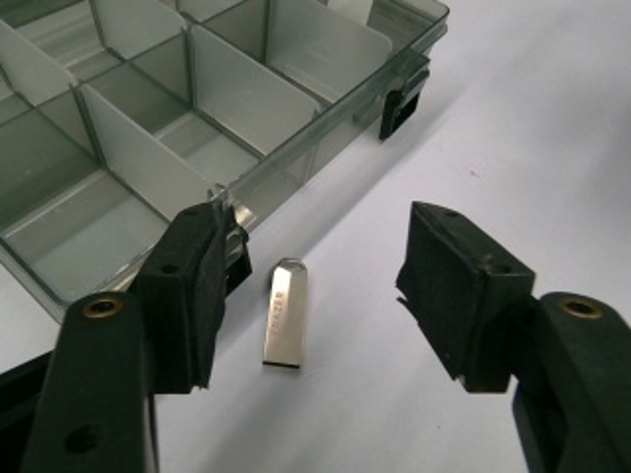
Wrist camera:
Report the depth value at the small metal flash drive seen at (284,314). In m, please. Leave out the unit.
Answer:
0.143
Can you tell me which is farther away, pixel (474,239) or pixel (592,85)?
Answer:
pixel (592,85)
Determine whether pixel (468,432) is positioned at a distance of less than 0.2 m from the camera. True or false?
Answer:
True
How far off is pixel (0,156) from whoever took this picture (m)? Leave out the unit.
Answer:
0.126
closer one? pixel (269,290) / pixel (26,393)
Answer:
pixel (26,393)
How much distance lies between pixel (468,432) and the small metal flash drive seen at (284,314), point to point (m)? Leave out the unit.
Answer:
0.068
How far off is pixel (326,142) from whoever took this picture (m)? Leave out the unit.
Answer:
0.170
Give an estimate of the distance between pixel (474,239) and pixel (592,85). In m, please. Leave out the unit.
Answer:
0.231
